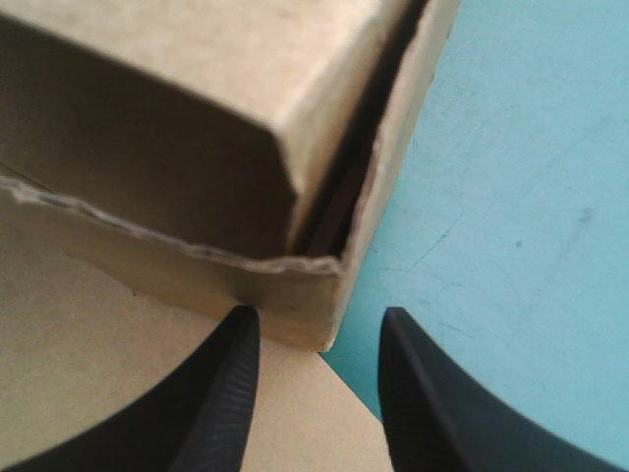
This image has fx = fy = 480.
Measure the straight-line distance from pixel 16,387 to pixel 622,85. (in centimeters)
35.3 centimeters
Find the distance between pixel 622,85 and the camera. (in centimeters)
26.8 centimeters
Who is nearer to the camera, pixel 148,434 or pixel 574,336?
pixel 148,434
What's the depth of pixel 16,387 in this frame (centimeters)?
24.1 centimeters
What is the distance between the camera and pixel 417,206 (centimeters)?
25.7 centimeters
What's the camera depth reading for pixel 81,393 (centimeters)?
23.8 centimeters
What's the range from the camera to pixel 570,389 (centimeters)?
23.2 centimeters
